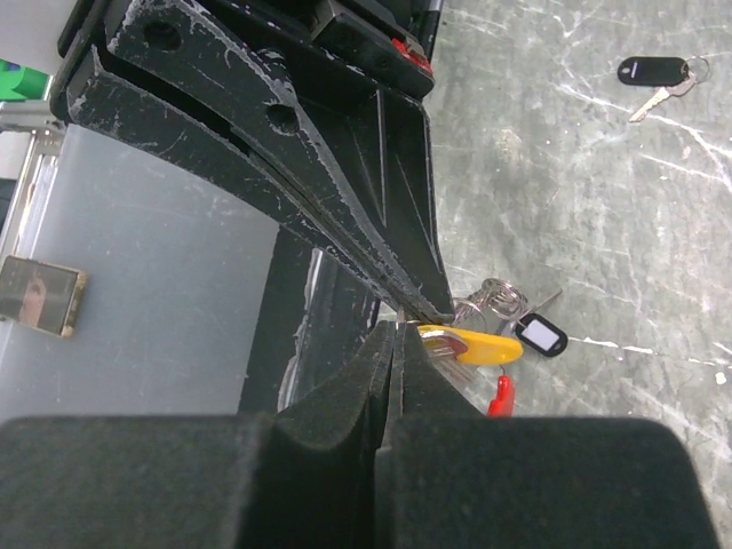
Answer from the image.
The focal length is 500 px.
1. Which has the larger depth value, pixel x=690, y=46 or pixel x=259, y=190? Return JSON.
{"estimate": "pixel x=690, y=46"}
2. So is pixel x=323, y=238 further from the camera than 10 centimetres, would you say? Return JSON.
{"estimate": true}
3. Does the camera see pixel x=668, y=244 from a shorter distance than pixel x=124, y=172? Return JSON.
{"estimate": true}
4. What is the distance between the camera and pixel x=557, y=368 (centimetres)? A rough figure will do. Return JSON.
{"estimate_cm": 35}
